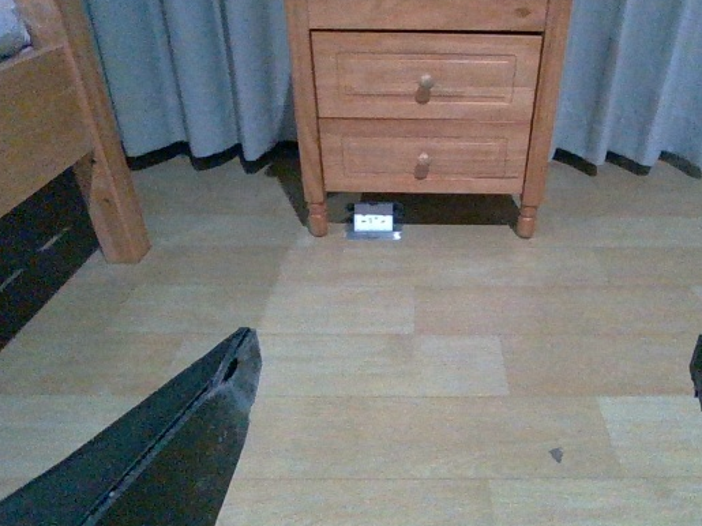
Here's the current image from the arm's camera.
1. How long is the drawer at pixel <372, 74>, measured along its longest visible side (centimetres)? A rough figure will do.
37
2. How far does the drawer at pixel <372, 74> lie from the point of view of this shot (centimetres)? A rough figure will do.
90
3. The drawer at pixel <372, 74>: how wide (centimetres)? A rough figure will do.
14
4. Give the 3D distance separating the nightstand at pixel <430, 53> and the drawer at pixel <372, 74>. I need it in centimetres. A rough figure will do.
10
